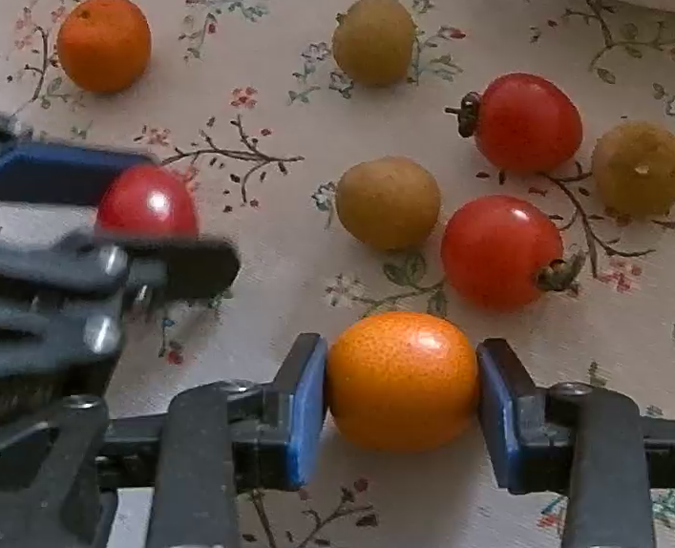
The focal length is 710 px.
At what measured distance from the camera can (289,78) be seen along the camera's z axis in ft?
0.775

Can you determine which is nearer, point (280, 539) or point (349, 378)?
point (349, 378)

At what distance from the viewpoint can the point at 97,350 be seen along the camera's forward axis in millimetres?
126

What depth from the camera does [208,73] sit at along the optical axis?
247 mm

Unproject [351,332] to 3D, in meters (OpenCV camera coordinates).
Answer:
(0.003, 0.011, 0.138)

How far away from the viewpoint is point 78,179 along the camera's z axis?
0.191m

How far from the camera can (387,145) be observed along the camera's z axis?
0.702 ft

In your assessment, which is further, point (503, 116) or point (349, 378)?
point (503, 116)

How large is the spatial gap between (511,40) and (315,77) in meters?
0.068

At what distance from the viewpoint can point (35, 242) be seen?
225mm

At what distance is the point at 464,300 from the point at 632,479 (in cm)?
11.1

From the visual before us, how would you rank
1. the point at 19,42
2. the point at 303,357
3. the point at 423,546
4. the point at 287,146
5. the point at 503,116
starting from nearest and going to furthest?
the point at 303,357 → the point at 423,546 → the point at 503,116 → the point at 287,146 → the point at 19,42

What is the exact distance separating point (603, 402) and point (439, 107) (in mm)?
141

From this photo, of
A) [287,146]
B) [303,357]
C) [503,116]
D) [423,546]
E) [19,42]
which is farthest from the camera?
[19,42]

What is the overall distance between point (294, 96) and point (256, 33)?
39 mm

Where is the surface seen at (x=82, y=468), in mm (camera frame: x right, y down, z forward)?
(-30, 23, 79)

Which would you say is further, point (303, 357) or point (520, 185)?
point (520, 185)

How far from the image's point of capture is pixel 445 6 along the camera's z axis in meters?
0.238

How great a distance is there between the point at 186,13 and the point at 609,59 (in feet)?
0.535

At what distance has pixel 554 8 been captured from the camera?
228 mm

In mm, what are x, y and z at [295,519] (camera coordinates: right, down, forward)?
(-11, 60, 166)

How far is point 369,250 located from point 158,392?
70mm

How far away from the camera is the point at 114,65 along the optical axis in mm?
238
